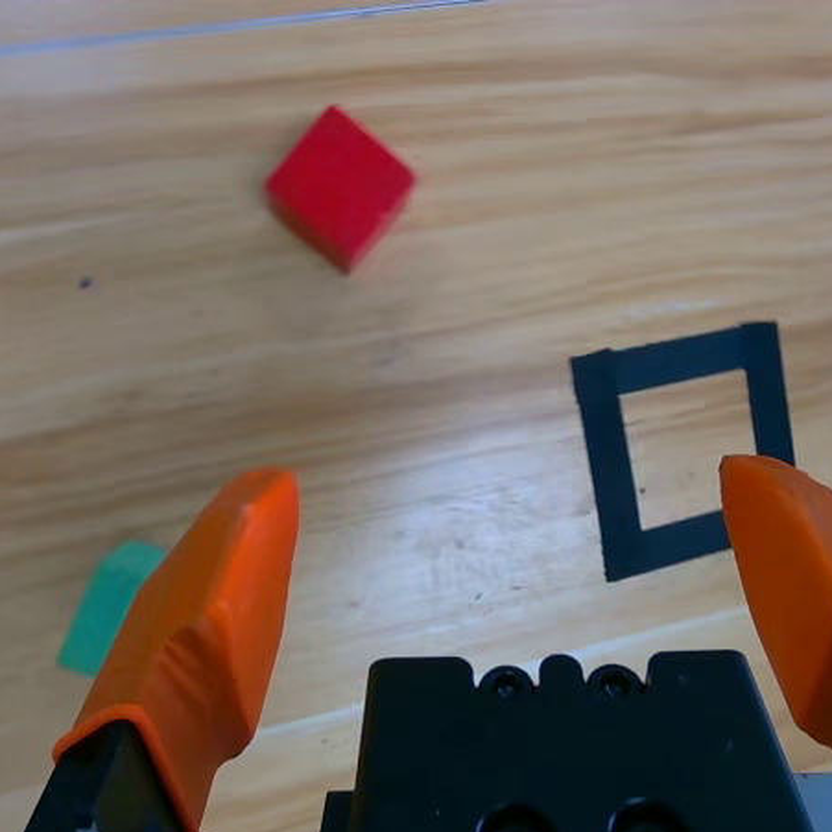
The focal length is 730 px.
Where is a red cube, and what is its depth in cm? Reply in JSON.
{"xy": [340, 189], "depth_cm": 25.8}
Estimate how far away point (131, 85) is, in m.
0.280
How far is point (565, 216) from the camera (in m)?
0.315
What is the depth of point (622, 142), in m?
0.317
